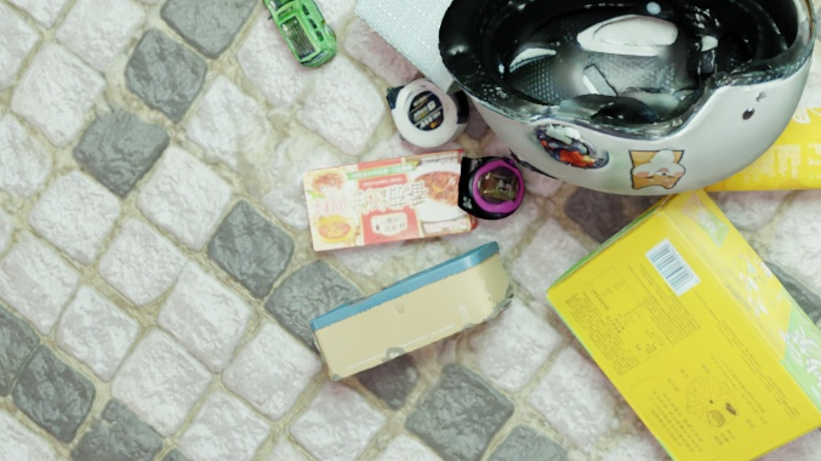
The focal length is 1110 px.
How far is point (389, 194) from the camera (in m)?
1.00
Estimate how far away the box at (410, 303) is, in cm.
98.3
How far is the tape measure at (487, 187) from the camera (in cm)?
97.8
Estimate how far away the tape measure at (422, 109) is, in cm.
100.0
